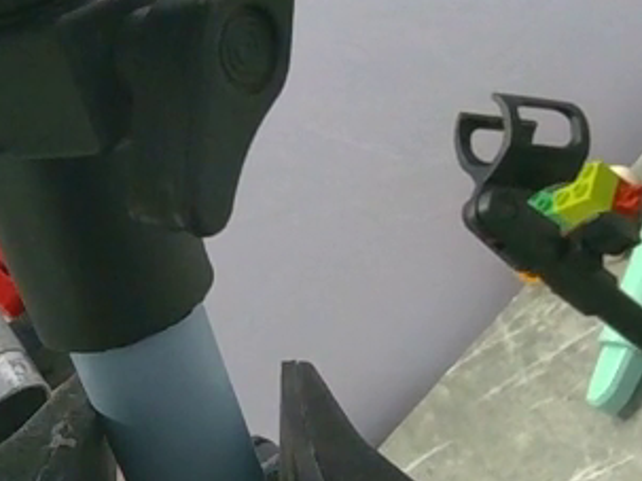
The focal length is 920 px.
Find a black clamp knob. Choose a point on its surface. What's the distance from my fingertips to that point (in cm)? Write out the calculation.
Where the fingertips would meet: pixel (194, 376), depth ≈ 14.9 cm
Black clamp knob: pixel (204, 43), depth ≈ 10.1 cm
Ahead = object depth - fingertip depth = 10.1 - 14.9 = -4.8 cm
Right of the fingertips ≈ 0.3 cm
Down from the fingertips ≈ -4.2 cm
Straight-line distance = √(ahead² + right² + down²) = √((-4.8)² + 0.3² + (-4.2)²) = 6.4 cm
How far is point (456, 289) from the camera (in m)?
0.718
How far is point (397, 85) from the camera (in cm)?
65.4
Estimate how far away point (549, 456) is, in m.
0.553
